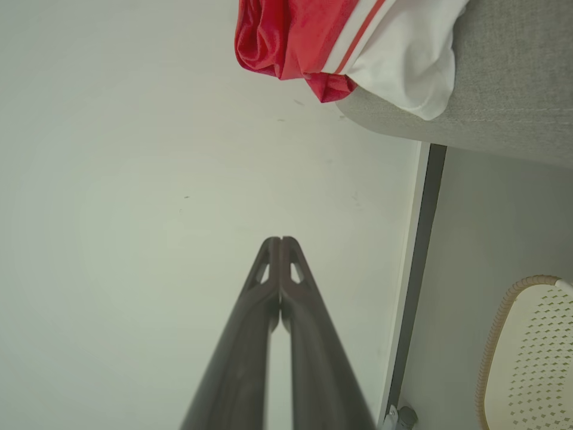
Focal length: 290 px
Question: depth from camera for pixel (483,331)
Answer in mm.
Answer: 554 mm

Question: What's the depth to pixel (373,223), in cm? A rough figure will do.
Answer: 70 cm

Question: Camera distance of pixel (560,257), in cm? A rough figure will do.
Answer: 41 cm

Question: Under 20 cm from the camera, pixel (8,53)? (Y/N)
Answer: N

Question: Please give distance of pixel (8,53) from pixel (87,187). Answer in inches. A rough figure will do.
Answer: 10 in

